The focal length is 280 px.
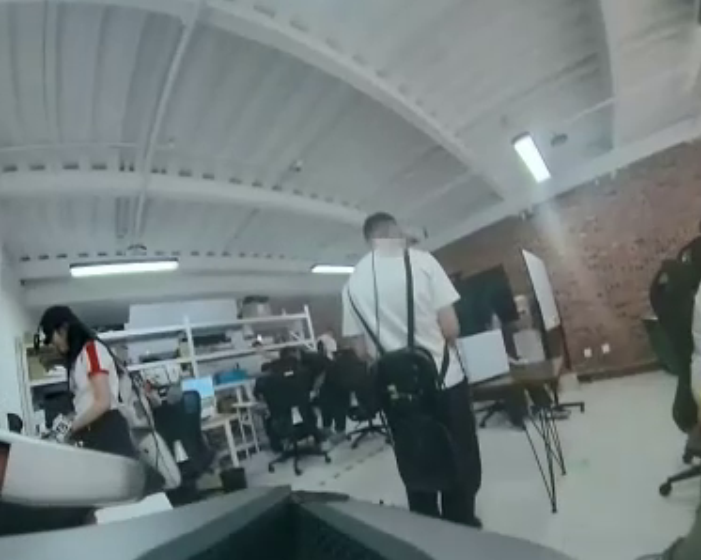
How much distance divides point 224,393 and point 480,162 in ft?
14.007

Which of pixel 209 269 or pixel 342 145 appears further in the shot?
pixel 209 269

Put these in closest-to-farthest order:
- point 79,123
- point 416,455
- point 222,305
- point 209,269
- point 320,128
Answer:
point 416,455 → point 79,123 → point 320,128 → point 209,269 → point 222,305

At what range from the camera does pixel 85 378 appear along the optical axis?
3.118 ft

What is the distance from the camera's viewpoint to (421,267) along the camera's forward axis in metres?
1.135

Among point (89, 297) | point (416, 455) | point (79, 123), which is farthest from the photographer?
point (89, 297)

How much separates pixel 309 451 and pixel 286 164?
9.818 feet

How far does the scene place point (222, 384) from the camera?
312.5 cm

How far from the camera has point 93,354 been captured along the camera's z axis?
100.8 cm

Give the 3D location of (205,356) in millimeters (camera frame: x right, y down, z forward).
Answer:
(-1831, 925, 3192)

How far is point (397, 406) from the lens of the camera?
3.346 feet

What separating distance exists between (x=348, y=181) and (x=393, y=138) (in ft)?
2.381

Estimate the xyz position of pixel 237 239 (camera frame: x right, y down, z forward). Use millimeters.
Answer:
(-1517, -599, 3742)

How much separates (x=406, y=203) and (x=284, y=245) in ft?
6.195

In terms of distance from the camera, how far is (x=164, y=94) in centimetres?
133.9

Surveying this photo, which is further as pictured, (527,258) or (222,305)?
(222,305)

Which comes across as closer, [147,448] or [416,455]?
[416,455]

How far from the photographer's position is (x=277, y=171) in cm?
276.8

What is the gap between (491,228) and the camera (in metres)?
4.371

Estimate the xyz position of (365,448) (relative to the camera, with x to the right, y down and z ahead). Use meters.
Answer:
(0.228, 1.836, 2.805)

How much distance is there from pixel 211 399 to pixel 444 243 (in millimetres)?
4259

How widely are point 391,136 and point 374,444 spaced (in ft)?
10.585

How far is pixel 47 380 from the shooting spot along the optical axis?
5.995 feet
